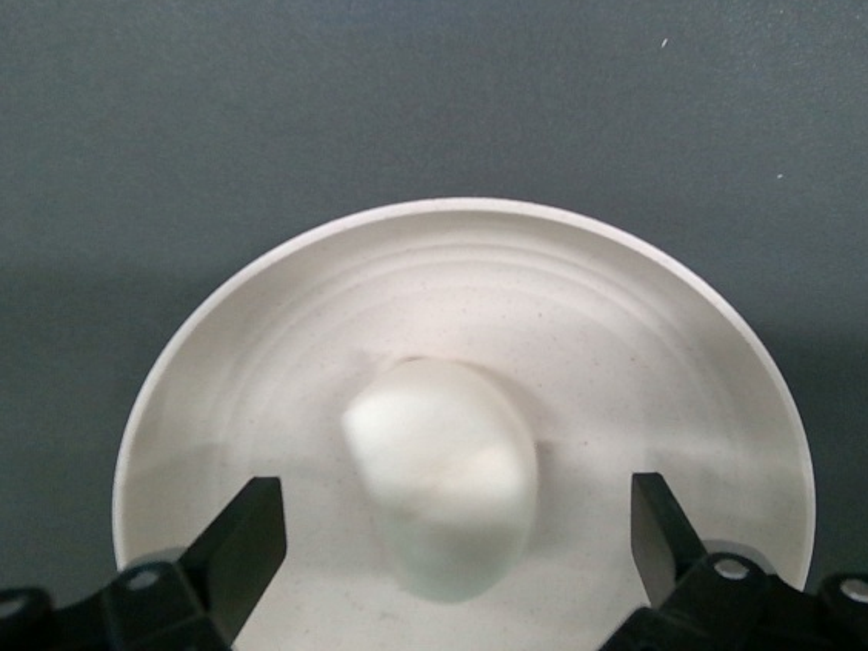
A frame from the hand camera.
**For this image, determine the depth of the bun. Report lengths in centimeters.**
Roughly 18.3 centimetres

**The bun: how wide? Report lengths in centimeters.**
Roughly 5.3 centimetres

**Along the viewing direction, how far away is the plate? Report lengths in centimeters.**
Roughly 16.3 centimetres

